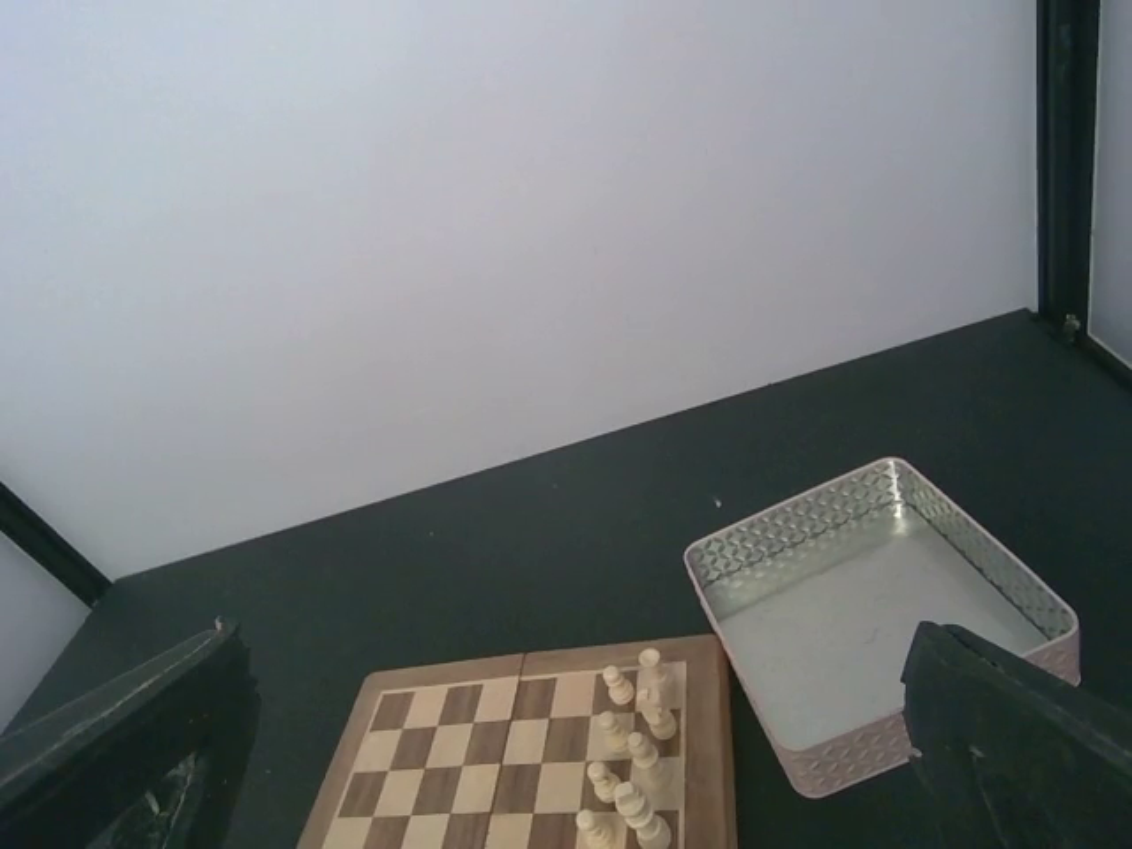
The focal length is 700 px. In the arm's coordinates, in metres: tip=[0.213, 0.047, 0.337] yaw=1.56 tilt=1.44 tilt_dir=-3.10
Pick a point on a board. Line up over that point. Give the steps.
Board: at (462, 756)
Spot straight below the gripper: below the picture
Gap right in the picture ~ -0.199 m
Gap up in the picture ~ 0.197 m
Picture right, in the arm's axes = (cos(yaw), sin(yaw)) = (cos(1.56), sin(1.56)) = (0.011, 1.000)
Picture up, in the arm's axes = (-sin(yaw), cos(yaw)) = (-1.000, 0.011)
Move = gap right * picture right + gap up * picture up = -0.199 * (0.011, 1.000) + 0.197 * (-1.000, 0.011) = (-0.199, -0.197) m
Target = tip + move = (0.213, 0.047) + (-0.199, -0.197) = (0.014, -0.150) m
Length of the move = sqrt((-0.199)**2 + (-0.197)**2) = 0.280 m
Lined up before the move (within 0.02 m)? 0.280 >= 0.02, so no
